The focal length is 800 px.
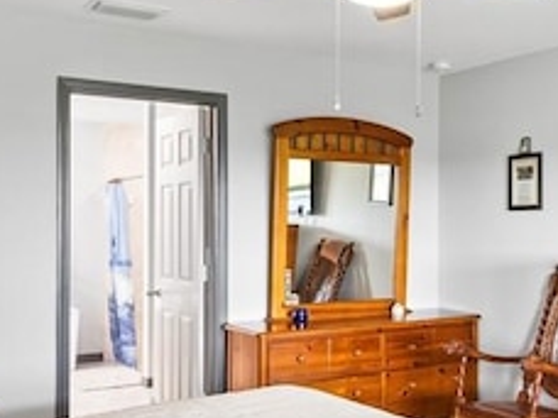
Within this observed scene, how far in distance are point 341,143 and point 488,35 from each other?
1173 millimetres

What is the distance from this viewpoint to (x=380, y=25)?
421 cm

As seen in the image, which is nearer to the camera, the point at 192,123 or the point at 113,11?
the point at 113,11

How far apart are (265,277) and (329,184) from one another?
70 cm

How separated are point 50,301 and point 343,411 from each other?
2.03 meters

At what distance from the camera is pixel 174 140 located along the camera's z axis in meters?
5.41

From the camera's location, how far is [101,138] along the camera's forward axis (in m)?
8.48

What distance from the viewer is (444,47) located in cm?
466

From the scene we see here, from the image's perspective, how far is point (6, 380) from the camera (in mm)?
4258

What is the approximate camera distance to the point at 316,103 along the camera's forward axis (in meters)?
5.06

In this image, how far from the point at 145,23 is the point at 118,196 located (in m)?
3.95

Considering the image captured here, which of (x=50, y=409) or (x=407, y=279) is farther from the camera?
(x=407, y=279)

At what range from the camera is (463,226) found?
5214 mm

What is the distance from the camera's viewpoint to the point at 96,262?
8.38 metres

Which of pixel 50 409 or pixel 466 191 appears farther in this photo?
pixel 466 191

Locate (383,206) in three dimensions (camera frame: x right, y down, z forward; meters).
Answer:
(0.69, -0.02, 5.18)

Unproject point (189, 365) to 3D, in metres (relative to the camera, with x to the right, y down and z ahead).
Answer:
(-0.53, 0.98, 5.12)

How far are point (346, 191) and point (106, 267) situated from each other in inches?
157

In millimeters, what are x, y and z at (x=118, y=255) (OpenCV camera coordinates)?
(-1481, 462, 8095)

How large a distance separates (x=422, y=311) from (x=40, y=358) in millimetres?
2333

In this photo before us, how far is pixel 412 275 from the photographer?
5.34m
